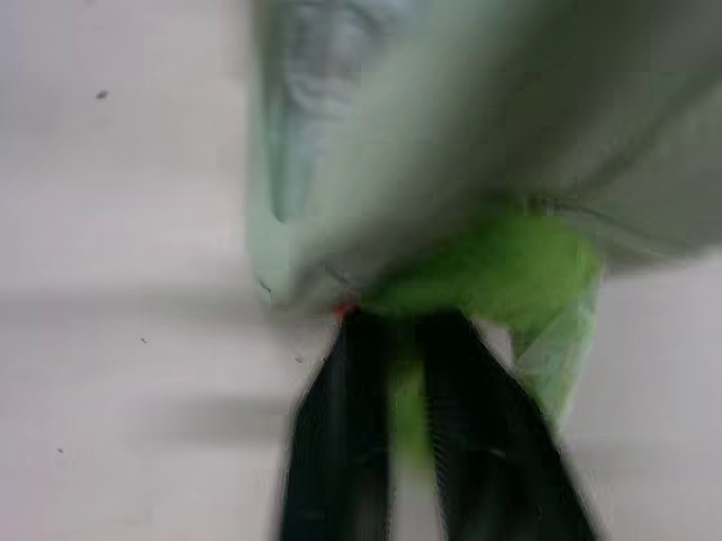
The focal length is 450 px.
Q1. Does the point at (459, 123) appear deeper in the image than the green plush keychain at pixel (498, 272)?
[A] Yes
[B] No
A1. [A]

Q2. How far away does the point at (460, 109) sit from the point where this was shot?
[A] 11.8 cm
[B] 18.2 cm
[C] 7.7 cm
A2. [A]

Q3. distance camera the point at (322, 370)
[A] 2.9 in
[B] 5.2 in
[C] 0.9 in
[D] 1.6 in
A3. [A]

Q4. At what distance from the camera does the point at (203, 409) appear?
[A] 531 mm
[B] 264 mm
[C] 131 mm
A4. [C]

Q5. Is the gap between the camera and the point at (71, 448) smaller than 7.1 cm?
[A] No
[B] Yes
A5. [A]

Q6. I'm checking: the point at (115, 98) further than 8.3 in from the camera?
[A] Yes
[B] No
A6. [B]

